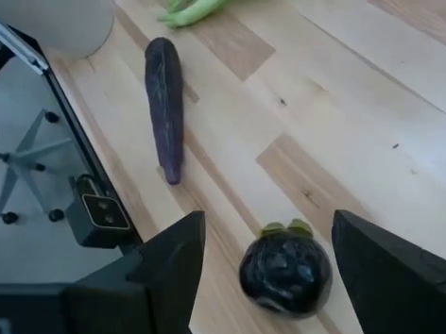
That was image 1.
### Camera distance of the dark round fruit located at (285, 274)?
The z-distance from the camera to the dark round fruit located at (285, 274) is 7.9 inches.

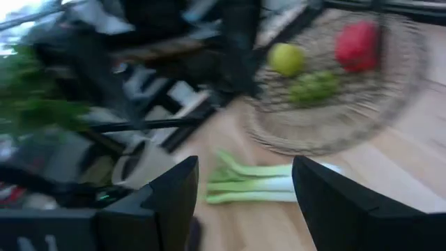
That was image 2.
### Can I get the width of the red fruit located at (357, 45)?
Width-wise, the red fruit located at (357, 45) comes in at 2.8 inches.

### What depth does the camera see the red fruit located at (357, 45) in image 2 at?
The range from the camera to the red fruit located at (357, 45) in image 2 is 15.3 inches.

